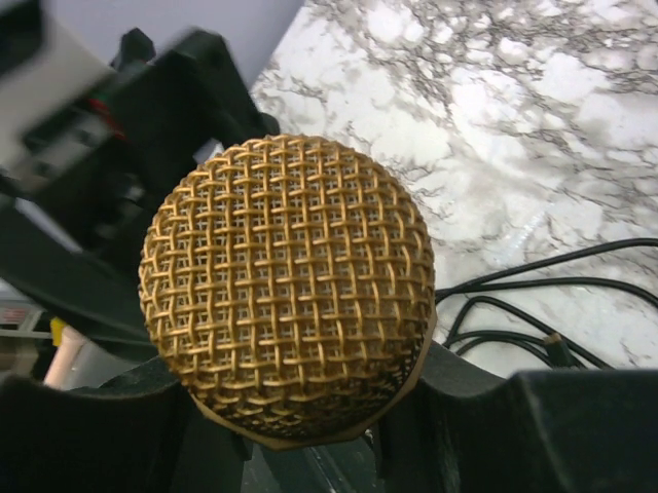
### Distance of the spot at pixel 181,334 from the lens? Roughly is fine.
I'd say 6 cm.

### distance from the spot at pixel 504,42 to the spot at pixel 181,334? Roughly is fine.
Around 46 cm.

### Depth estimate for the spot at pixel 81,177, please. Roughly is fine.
Estimated at 17 cm.

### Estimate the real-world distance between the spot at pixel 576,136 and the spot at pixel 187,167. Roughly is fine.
~33 cm

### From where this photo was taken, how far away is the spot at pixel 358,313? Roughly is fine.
I'd say 6 cm.

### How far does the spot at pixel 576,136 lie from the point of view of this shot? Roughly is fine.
35 cm from the camera.

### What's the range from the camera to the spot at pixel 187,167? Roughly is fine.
It's roughly 20 cm from the lens.

